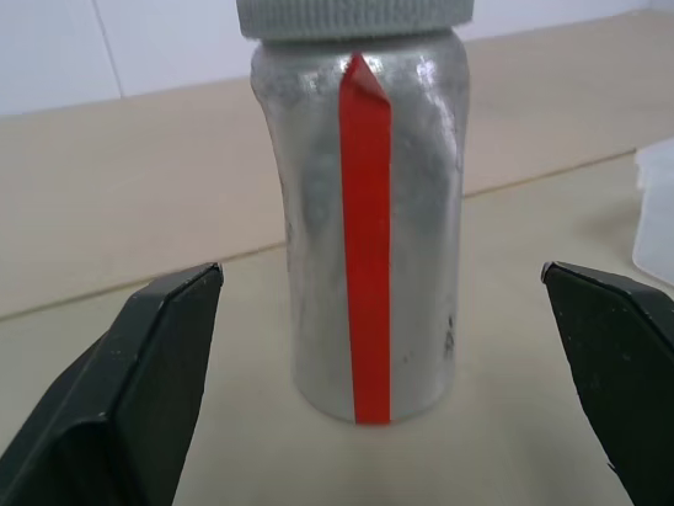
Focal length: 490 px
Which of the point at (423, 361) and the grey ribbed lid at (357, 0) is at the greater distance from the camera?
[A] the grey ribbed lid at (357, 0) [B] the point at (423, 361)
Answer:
B
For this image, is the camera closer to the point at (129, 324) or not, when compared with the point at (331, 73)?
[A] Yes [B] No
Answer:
A
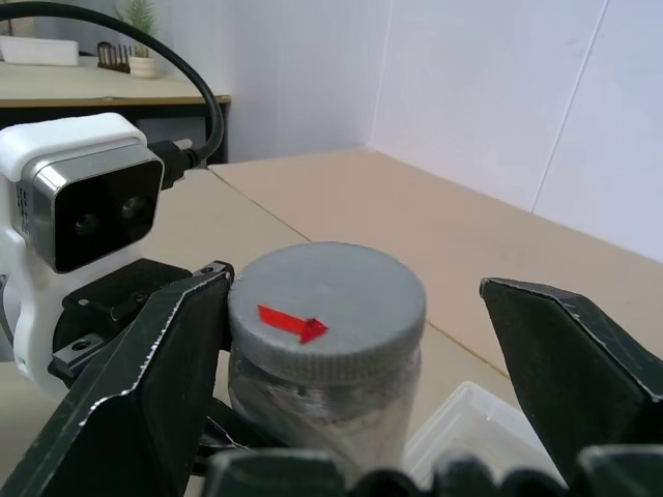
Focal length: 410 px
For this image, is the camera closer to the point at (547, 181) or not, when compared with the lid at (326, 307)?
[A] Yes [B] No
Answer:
B
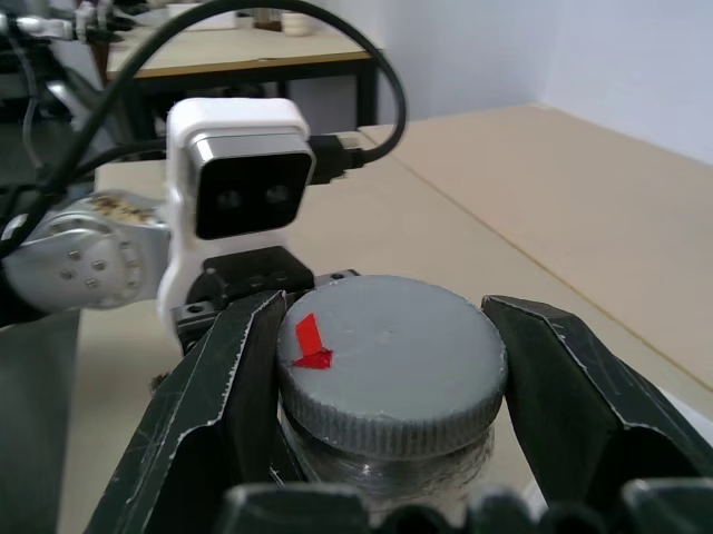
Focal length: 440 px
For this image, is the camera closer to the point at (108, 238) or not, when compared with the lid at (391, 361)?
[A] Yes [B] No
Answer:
B
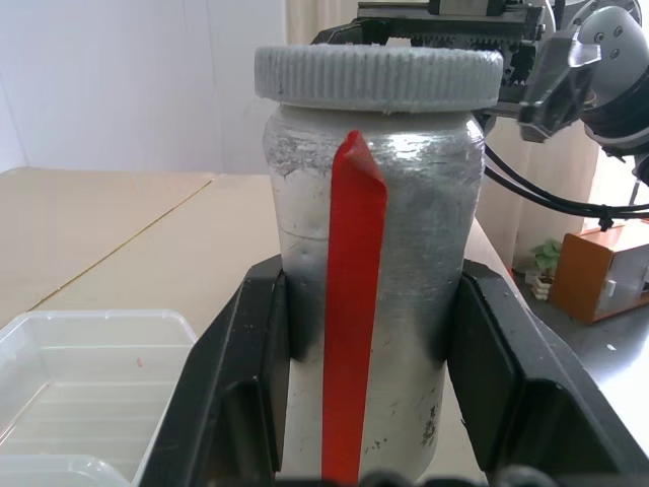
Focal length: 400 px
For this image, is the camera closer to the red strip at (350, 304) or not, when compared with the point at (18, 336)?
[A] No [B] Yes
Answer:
B
